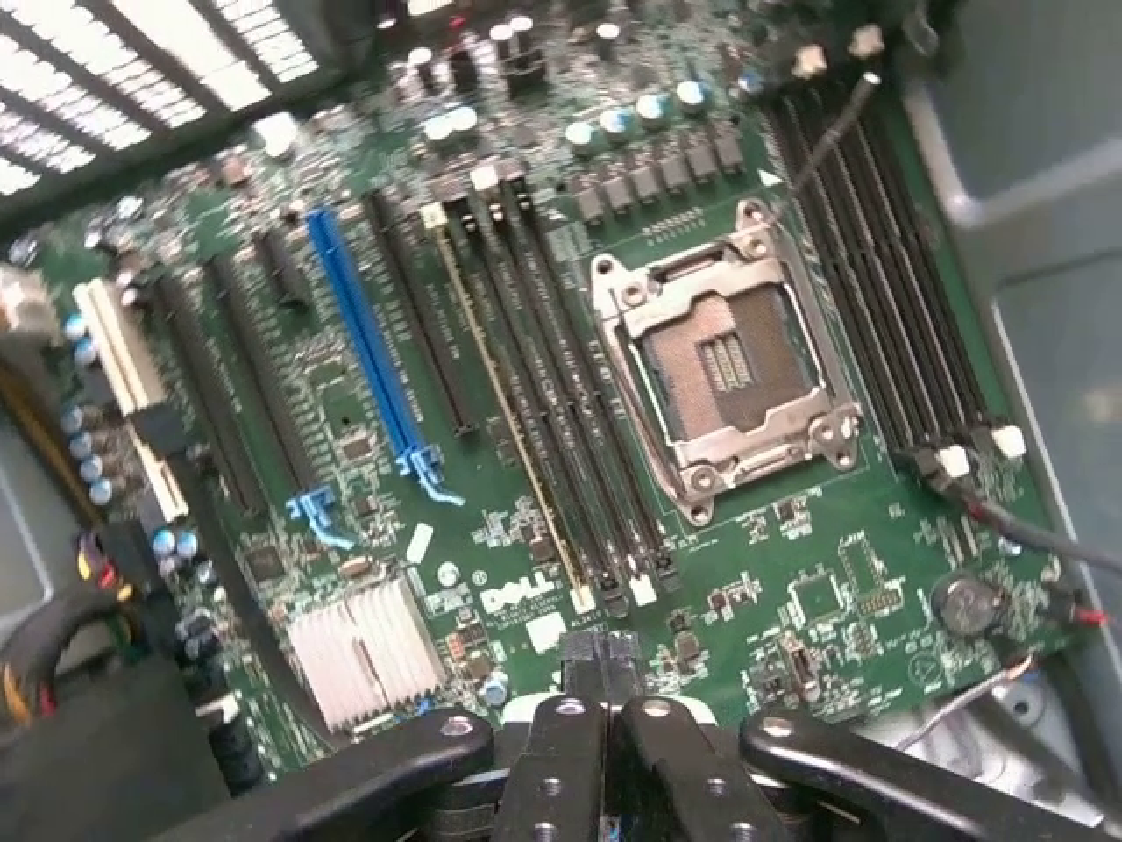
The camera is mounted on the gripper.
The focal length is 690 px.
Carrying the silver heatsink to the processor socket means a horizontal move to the right in the frame.
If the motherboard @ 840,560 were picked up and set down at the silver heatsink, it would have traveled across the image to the left.
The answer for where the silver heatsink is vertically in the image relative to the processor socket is down.
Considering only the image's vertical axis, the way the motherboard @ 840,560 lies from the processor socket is down.
